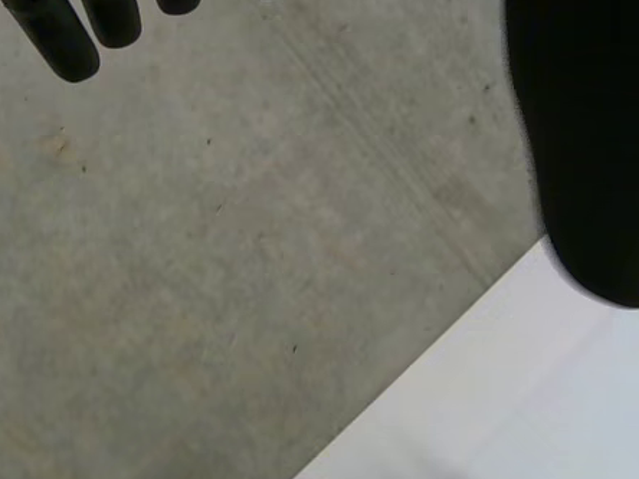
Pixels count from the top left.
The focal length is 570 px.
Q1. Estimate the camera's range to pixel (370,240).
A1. 607 mm

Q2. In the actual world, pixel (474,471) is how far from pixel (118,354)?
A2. 339 mm

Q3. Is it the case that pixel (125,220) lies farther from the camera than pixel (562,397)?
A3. yes

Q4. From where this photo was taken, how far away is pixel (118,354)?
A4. 552 mm

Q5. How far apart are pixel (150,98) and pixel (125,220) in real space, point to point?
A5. 124 mm

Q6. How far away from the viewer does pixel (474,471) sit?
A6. 433 mm

